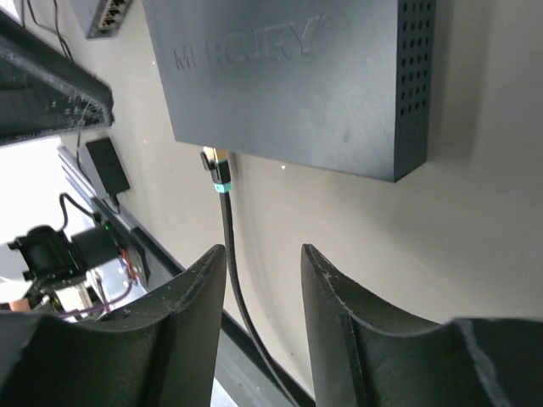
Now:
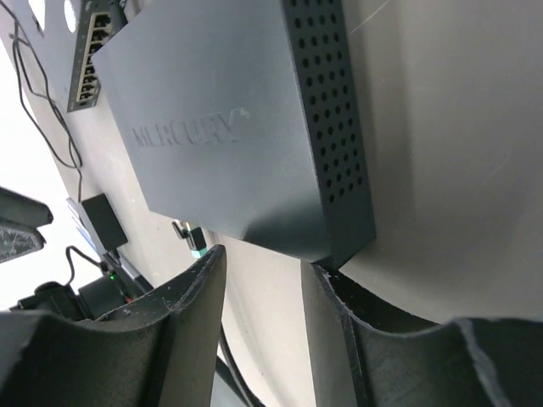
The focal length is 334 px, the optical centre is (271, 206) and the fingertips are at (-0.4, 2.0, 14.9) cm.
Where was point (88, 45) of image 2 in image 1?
out of view
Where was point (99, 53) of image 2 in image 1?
out of view
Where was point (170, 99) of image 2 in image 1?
[232, 10]
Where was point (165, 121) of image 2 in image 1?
[219, 37]
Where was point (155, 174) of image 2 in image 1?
[193, 99]
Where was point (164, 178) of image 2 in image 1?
[204, 102]
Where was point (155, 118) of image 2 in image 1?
[206, 34]
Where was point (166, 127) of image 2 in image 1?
[219, 44]
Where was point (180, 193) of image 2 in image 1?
[221, 117]
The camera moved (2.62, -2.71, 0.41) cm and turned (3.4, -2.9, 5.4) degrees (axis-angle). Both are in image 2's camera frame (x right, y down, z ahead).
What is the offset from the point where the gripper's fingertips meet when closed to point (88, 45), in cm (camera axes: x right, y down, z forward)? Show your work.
In image 1: out of view, so can't triangulate
Estimated depth ≈ 20.7 cm
Right of the camera ≈ -11.5 cm
Down from the camera ≈ -10.1 cm
From the fingertips = (right, down, depth) - fingertips = (-11.5, -10.1, 20.7) - (-0.4, 2.0, 14.9) = (-11.1, -12.1, 5.8) cm
Between the fingers? no
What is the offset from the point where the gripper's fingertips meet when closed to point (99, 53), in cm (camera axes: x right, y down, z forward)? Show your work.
In image 1: out of view, so can't triangulate
Estimated depth ≈ 18.4 cm
Right of the camera = (x - centre x) · depth / focal length = (99 - 271) · 18.4 / 334 = -9.5 cm
Down from the camera = (y - centre y) · depth / focal length = (53 - 206) · 18.4 / 334 = -8.4 cm
From the fingertips = (right, down, depth) - fingertips = (-9.5, -8.4, 18.4) - (-0.4, 2.0, 14.9) = (-9.1, -10.4, 3.5) cm
Between the fingers? no
